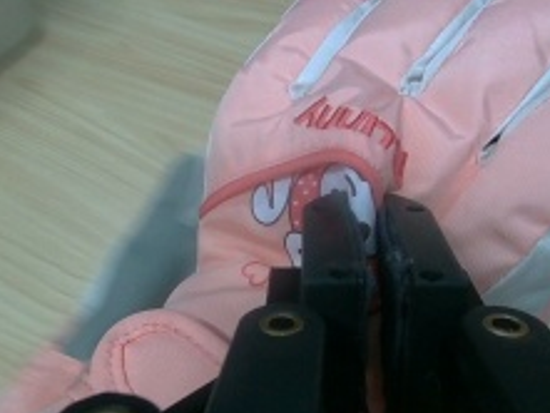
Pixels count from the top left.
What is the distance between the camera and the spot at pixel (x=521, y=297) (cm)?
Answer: 11.4 cm
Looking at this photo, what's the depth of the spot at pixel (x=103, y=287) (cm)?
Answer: 26.9 cm
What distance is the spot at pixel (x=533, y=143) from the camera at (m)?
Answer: 0.114 m
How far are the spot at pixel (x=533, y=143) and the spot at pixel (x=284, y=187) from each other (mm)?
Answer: 57 mm
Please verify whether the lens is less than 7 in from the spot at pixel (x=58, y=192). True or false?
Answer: false
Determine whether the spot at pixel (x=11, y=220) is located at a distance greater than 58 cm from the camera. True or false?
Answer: false
